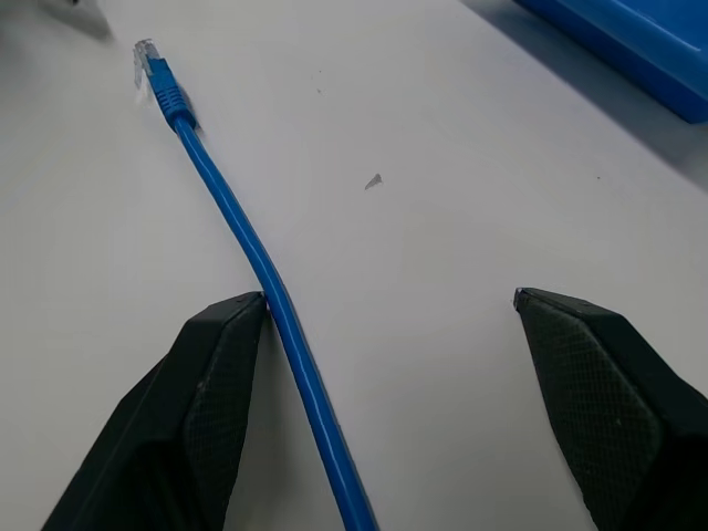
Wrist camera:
- Relative to the camera, is pixel (187, 208) nearer than pixel (637, 354)?
= No.
- Quick one: depth of pixel (687, 178)? (Unit: millimeters) A rough figure will do.
= 133
- Say which is more distant from the camera: pixel (207, 193) or pixel (287, 355).
= pixel (207, 193)
- In this picture, how far from the camera is pixel (547, 370)? (Unit: millimeters) A rough figure will do.
= 85
